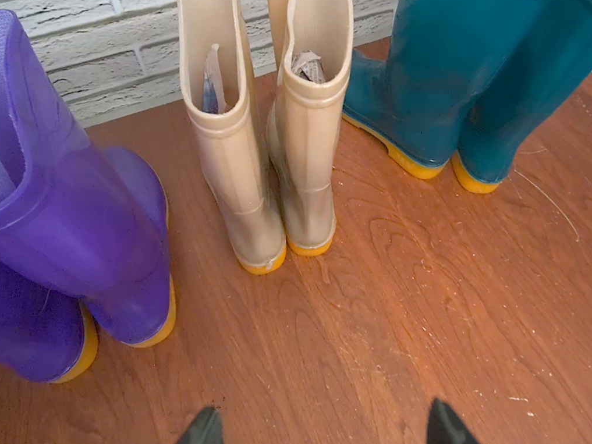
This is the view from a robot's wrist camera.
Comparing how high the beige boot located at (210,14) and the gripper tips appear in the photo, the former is higher.
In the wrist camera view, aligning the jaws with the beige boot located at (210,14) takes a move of 9 cm left and 7 cm up.
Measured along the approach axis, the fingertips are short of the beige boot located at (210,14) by 27 cm.
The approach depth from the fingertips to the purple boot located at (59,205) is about 12 cm.
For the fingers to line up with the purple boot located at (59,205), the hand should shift 14 cm left.
